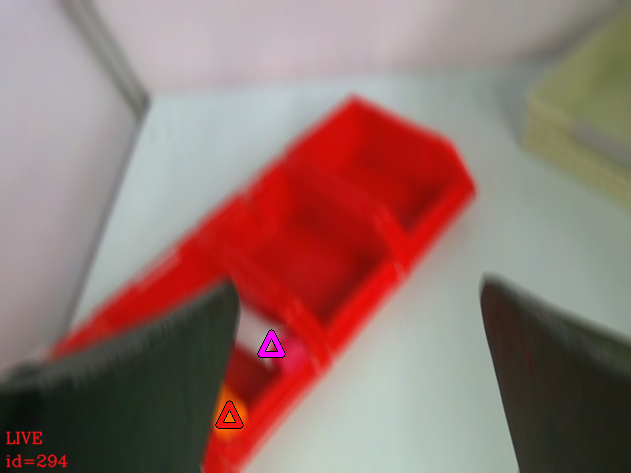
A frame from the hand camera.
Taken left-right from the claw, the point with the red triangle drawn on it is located 100 millimetres left.
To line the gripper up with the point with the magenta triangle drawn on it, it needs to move 75 millimetres left.
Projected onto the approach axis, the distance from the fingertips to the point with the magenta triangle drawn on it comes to 81 millimetres.
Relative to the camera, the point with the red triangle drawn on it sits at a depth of 324 millimetres.
